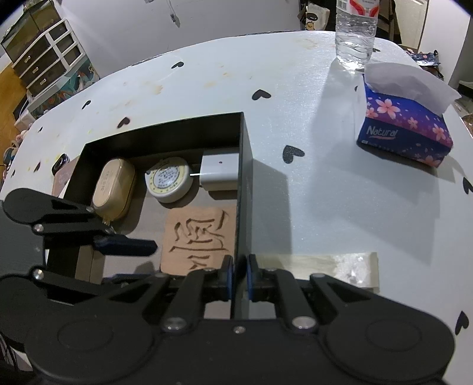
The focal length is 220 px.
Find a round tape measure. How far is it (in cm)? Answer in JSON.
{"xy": [168, 179], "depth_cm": 22.6}
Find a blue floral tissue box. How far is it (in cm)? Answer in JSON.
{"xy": [399, 126], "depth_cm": 17.3}
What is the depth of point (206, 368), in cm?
3.9
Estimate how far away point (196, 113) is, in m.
0.295
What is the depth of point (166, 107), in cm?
31.7
